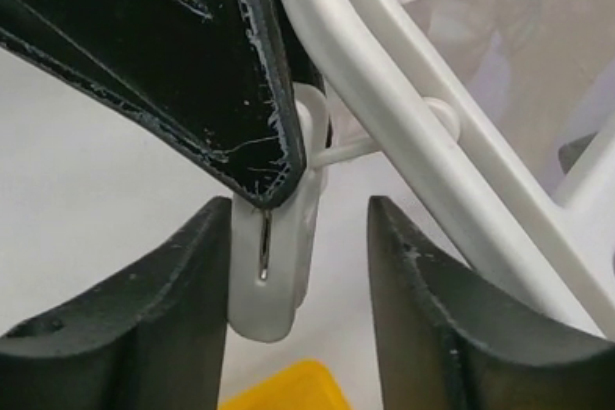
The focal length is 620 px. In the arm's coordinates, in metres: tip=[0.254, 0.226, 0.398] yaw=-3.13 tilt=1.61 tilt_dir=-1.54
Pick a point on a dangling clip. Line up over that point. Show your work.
Dangling clip: at (276, 265)
Going straight down, the gripper lands at: (300, 212)
Offset right in the picture ≈ -0.008 m
Offset up in the picture ≈ -0.019 m
Picture right, in the arm's axes = (cos(yaw), sin(yaw)) = (cos(-3.13), sin(-3.13)) = (-1.000, -0.012)
Picture up, in the arm's axes = (-sin(yaw), cos(yaw)) = (0.012, -1.000)
Move = offset right × picture right + offset up × picture up = -0.008 × (-1.000, -0.012) + (-0.019) × (0.012, -1.000) = (0.008, 0.019) m
Target = tip + move = (0.254, 0.226) + (0.008, 0.019) = (0.262, 0.245) m
Distance to move = √(0.008² + 0.019²) = 0.021 m
Lined up to begin with (within 0.02 m)? 0.021 ≥ 0.02, so no
